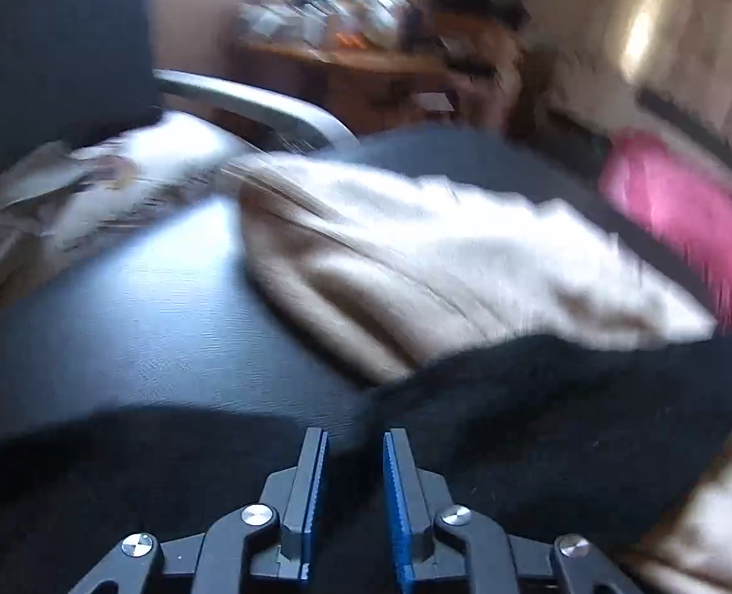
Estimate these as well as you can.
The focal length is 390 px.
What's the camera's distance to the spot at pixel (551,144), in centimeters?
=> roughly 218.3 cm
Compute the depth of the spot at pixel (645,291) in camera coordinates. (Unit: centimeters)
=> roughly 32.3 cm
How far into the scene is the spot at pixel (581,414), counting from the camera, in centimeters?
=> roughly 17.8 cm
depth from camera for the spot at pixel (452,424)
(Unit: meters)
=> roughly 0.177 m
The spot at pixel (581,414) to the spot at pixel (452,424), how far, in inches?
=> roughly 2.9 in
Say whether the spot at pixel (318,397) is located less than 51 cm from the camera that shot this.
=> yes
